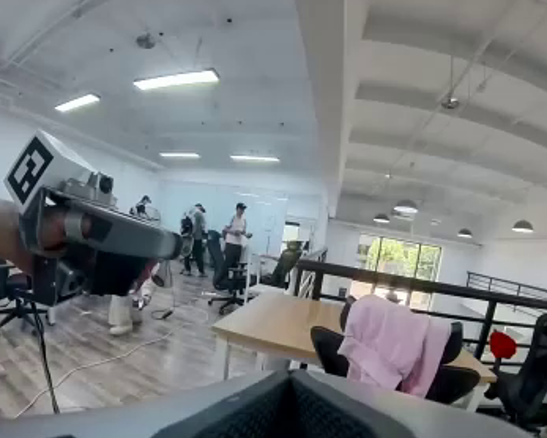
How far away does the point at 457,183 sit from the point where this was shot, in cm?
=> Looks like 543.9 centimetres.
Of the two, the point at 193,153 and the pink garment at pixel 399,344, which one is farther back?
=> The point at 193,153 is deeper.
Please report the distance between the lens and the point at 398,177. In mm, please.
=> 6144 millimetres, roughly.
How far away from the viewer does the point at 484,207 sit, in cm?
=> It's about 567.0 centimetres away.
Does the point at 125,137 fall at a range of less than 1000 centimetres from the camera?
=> yes
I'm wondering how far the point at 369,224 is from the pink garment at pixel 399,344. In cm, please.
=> About 665.6 centimetres apart.
